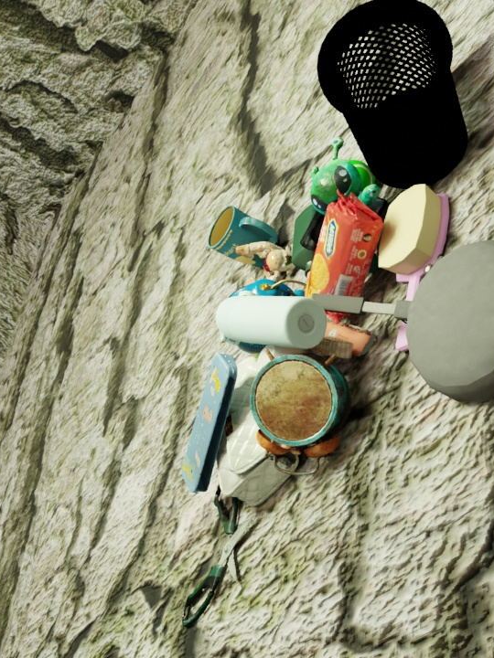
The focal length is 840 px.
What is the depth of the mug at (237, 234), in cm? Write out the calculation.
Edge pixels: (219, 213), (276, 242)
Physical size across the view ≈ 11.1 cm
Size in pixels = √((276 - 219)² + (242 - 213)²) = 64 px
Distance from the camera = focal length × physical size / size in pixels = 840 × 11.1 / 64 = 145.7 cm
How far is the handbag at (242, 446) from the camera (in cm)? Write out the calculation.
Edge pixels: (237, 362), (259, 505)
Physical size across the view ≈ 20.4 cm
Size in pixels = √((259 - 237)² + (505 - 362)²) = 145 px
Distance from the camera = focal length × physical size / size in pixels = 840 × 20.4 / 145 = 118.2 cm
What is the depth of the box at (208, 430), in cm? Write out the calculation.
Edge pixels: (228, 354), (191, 491)
Physical size across the view ≈ 20.0 cm
Size in pixels = √((228 - 191)² + (491 - 354)²) = 142 px
Distance from the camera = focal length × physical size / size in pixels = 840 × 20.0 / 142 = 118.3 cm
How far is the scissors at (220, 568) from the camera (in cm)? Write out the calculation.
Edge pixels: (230, 498), (194, 625)
Physical size across the view ≈ 19.0 cm
Size in pixels = √((230 - 194)² + (625 - 498)²) = 132 px
Distance from the camera = focal length × physical size / size in pixels = 840 × 19.0 / 132 = 120.9 cm
